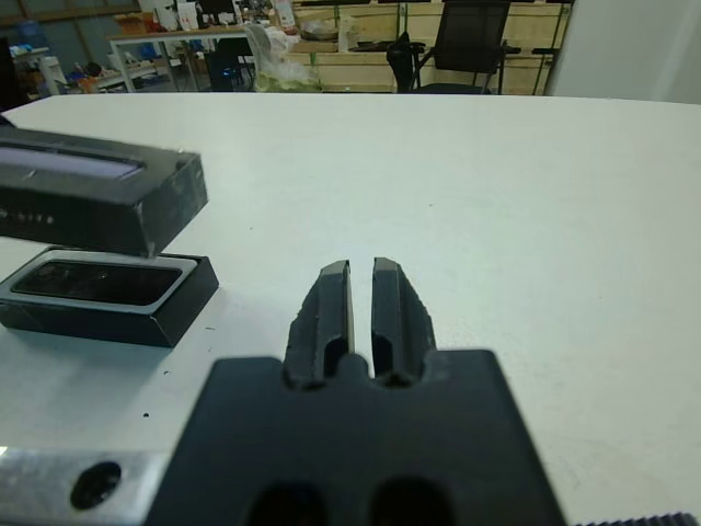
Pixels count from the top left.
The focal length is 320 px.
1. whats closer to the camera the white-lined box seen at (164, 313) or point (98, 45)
Going with the white-lined box seen at (164, 313).
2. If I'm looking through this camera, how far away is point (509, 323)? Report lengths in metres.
About 0.167m.
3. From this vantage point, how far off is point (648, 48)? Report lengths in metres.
It's about 1.837m away.
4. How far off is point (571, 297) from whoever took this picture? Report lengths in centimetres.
About 17.9cm.
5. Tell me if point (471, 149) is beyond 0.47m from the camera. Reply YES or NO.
NO.
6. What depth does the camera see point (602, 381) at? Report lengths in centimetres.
Roughly 14.0cm.
